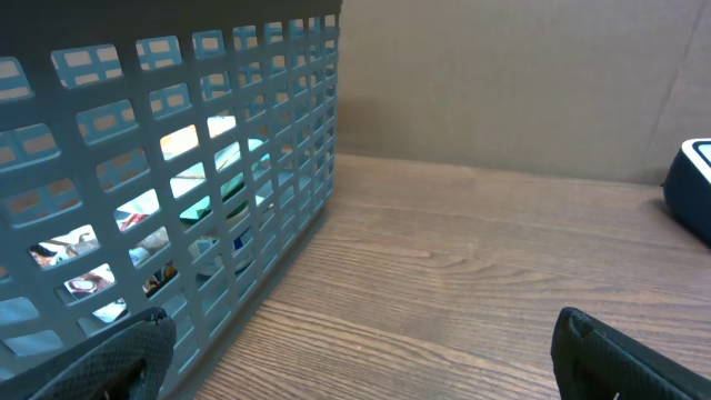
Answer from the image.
Input: Estimate, in the real 3D scene, the distance from pixel (194, 87) to pixel (311, 183).
Output: about 8.1 in
Input: Please compare pixel (631, 372) and pixel (594, 47) and say which is nearer to the camera.
Output: pixel (631, 372)
Input: Next, the distance between pixel (483, 255) and pixel (1, 202).
Output: about 14.9 in
Input: Estimate the distance from the camera to pixel (1, 202).
Output: about 5.4 in
